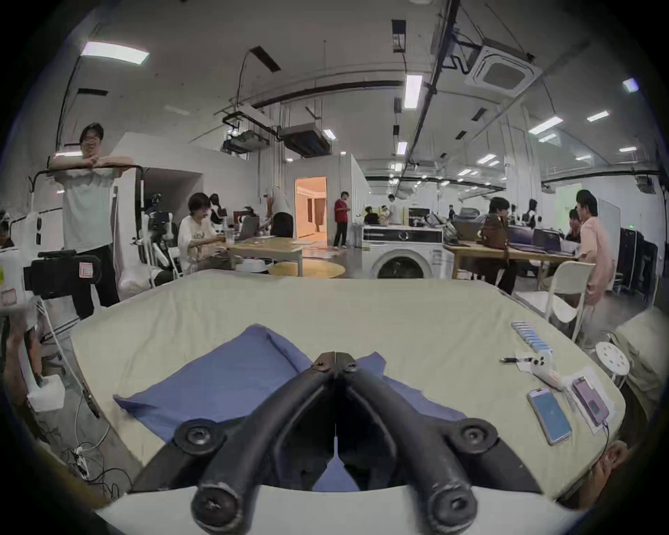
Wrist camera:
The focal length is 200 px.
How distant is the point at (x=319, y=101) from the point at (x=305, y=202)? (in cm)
Approximately 368 cm.
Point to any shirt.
(x=224, y=375)
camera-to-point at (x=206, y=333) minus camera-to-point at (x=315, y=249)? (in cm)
Approximately -509 cm.
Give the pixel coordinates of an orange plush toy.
This image doesn't seem to have an orange plush toy in it.
